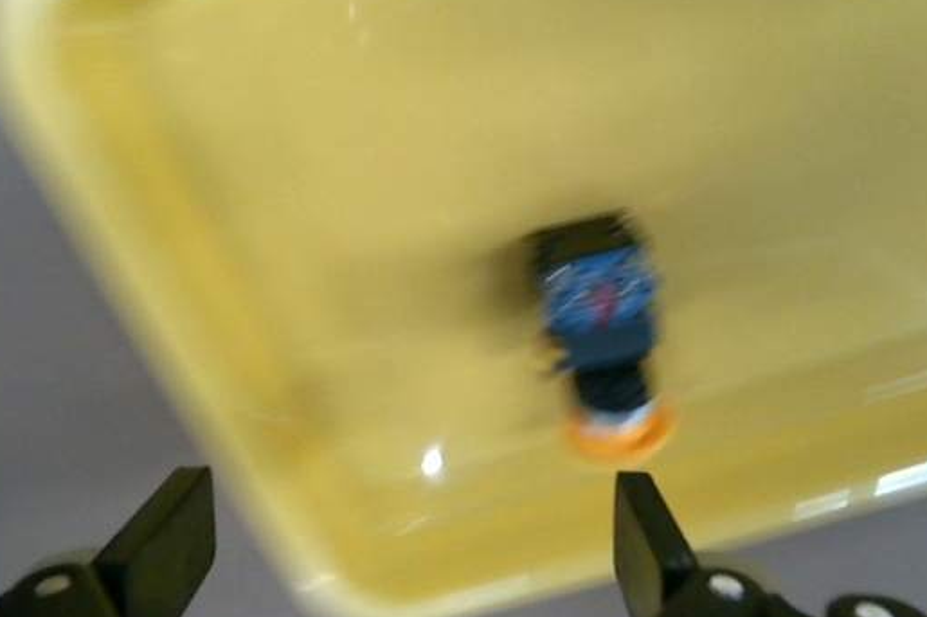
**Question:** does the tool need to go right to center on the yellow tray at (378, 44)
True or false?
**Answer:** false

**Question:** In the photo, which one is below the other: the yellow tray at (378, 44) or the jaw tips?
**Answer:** the jaw tips

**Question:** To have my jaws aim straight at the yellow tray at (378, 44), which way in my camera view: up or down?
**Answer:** up

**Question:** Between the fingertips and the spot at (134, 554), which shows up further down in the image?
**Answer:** the spot at (134, 554)

